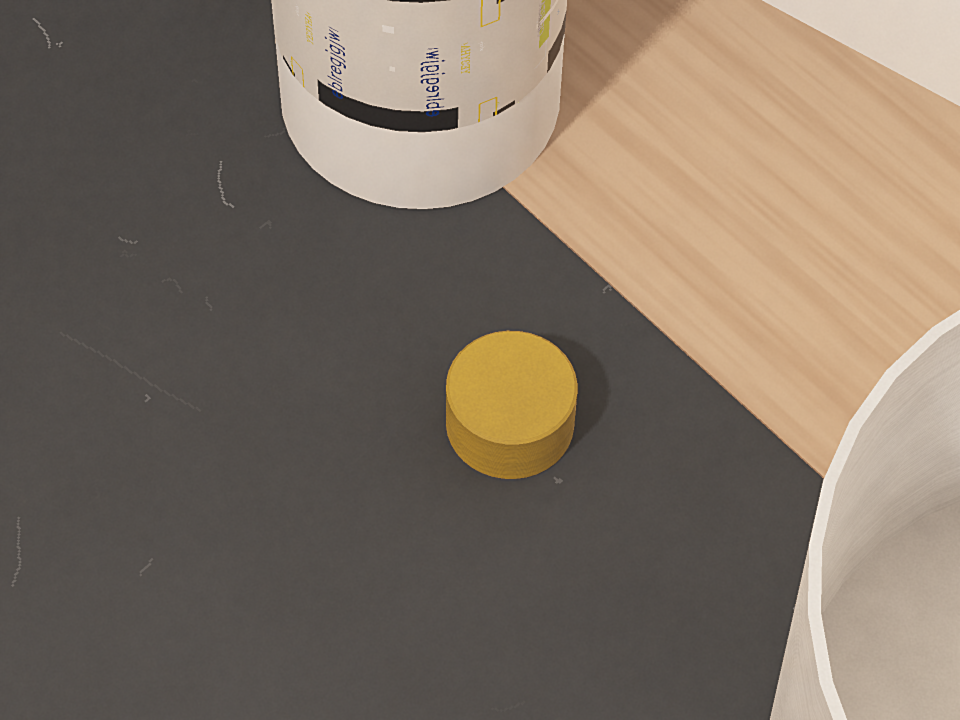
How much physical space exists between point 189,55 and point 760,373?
21.0 cm

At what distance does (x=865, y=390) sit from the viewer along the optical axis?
736 millimetres

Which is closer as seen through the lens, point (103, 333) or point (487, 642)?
point (487, 642)

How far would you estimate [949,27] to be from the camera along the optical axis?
764 millimetres

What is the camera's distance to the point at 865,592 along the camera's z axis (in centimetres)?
69.8

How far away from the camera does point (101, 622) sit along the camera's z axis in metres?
0.69

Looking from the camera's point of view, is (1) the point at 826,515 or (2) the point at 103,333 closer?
(1) the point at 826,515

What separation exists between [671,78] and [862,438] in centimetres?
21.7

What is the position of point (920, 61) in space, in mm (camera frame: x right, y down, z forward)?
(138, -93, 784)

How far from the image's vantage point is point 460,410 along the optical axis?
706 millimetres

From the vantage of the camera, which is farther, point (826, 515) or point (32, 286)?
point (32, 286)

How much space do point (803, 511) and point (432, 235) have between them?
142 millimetres

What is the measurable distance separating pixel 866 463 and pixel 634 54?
21.3cm

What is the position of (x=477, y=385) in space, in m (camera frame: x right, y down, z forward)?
(-0.001, 0.007, 0.710)

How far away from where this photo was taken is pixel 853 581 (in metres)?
0.70

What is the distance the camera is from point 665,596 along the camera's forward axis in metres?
0.70

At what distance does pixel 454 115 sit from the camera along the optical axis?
727 millimetres
